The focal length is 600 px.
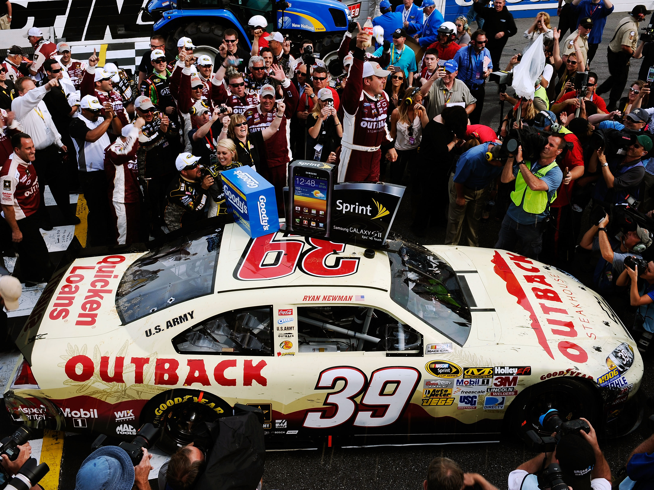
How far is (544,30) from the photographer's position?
9.65m

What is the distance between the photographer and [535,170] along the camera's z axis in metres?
5.83

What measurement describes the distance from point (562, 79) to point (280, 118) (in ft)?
15.3

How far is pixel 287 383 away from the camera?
4192mm

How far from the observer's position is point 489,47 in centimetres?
1203

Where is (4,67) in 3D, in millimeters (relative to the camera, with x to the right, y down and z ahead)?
(-4377, -2403, 8145)

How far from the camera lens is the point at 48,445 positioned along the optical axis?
15.2ft

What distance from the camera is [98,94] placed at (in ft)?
25.0

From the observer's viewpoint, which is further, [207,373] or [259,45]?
[259,45]

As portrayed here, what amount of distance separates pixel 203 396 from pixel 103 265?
5.25 ft

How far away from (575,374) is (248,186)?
9.43ft

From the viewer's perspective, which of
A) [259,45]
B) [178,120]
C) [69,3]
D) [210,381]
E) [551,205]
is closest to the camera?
[210,381]

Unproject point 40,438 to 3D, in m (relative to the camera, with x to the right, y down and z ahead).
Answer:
(-2.24, 1.51, 4.68)

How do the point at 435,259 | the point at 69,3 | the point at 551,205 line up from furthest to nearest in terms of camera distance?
the point at 69,3, the point at 551,205, the point at 435,259

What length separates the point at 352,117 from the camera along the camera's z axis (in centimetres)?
688

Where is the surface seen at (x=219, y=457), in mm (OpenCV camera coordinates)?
(-554, 1093, 3071)

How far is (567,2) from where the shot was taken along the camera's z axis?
584 inches

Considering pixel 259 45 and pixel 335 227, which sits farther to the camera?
pixel 259 45

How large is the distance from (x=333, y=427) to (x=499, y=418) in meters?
1.23

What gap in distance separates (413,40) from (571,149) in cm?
662

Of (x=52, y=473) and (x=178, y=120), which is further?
(x=178, y=120)

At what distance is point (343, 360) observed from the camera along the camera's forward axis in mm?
4221

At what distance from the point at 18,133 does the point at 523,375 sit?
508cm
